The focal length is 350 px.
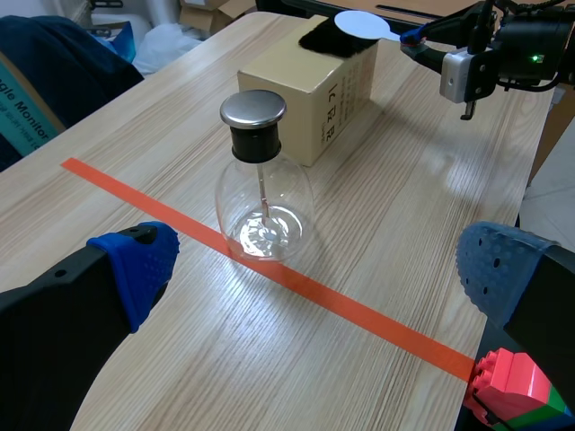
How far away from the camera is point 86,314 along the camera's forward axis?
7.7 cm

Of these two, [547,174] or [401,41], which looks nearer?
[401,41]

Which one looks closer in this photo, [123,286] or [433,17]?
[123,286]

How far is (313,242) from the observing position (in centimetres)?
36.8

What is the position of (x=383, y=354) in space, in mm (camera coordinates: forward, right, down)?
(294, 77, 110)

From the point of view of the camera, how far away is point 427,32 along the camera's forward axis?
382 mm

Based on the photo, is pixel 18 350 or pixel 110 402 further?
pixel 110 402

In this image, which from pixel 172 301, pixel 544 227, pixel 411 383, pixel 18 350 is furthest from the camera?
pixel 544 227

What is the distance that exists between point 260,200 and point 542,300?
0.24 metres

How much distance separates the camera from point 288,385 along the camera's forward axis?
0.928ft

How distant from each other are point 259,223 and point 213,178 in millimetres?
142

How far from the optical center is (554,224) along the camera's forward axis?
1.23 metres

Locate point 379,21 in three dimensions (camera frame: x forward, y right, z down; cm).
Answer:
(42.8, 10.9, -24.6)

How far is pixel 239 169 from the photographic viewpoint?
0.29m

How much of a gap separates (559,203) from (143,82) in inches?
56.22

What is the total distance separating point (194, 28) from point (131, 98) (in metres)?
1.88

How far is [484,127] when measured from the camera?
0.47 meters

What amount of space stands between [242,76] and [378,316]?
28.9cm

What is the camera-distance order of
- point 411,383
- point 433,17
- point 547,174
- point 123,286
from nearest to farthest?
point 123,286
point 411,383
point 433,17
point 547,174

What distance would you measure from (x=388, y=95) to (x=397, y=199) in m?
0.21

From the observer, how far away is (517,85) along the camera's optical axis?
346 mm

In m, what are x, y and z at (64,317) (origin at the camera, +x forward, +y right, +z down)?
(0.070, -0.046, 0.019)

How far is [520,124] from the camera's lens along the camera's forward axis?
0.47 metres
